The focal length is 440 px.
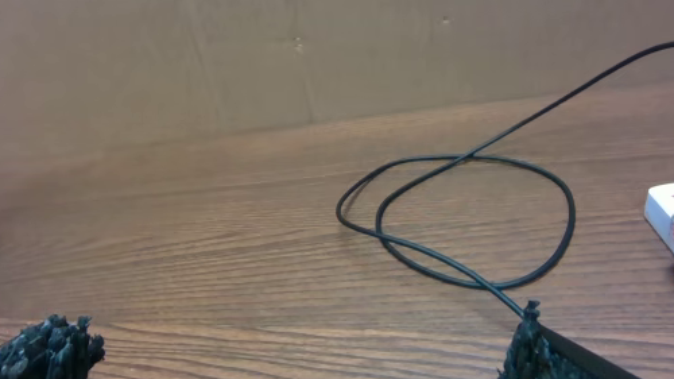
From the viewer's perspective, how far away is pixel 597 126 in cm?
49.3

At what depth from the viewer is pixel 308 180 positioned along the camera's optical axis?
1.670ft

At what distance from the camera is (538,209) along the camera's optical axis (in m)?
0.39

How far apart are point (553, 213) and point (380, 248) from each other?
14.8 cm

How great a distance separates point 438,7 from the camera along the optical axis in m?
0.55

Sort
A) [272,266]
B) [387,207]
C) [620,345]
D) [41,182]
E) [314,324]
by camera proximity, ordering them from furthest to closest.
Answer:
[41,182], [387,207], [272,266], [314,324], [620,345]

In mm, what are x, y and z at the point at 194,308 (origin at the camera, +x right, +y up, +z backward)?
(-121, -101, -364)

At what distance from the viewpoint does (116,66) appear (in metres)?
0.65

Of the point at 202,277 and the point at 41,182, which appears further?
the point at 41,182

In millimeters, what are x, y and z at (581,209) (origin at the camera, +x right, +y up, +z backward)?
(204, -17, -384)

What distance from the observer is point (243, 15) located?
584 millimetres

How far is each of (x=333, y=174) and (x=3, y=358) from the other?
1.471 feet

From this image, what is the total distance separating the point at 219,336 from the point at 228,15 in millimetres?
439

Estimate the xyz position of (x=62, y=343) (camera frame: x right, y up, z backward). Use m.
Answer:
(-0.054, -0.030, -0.081)

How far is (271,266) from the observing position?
0.39m

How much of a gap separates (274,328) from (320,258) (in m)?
0.08

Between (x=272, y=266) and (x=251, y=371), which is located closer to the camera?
(x=251, y=371)

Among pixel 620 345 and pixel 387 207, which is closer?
pixel 620 345

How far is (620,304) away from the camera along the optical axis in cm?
30.0

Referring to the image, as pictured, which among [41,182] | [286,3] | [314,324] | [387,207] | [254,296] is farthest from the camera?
[41,182]

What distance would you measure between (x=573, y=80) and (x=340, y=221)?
36.5 cm

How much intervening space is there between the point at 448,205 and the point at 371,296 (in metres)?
0.13

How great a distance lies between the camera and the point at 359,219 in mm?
430
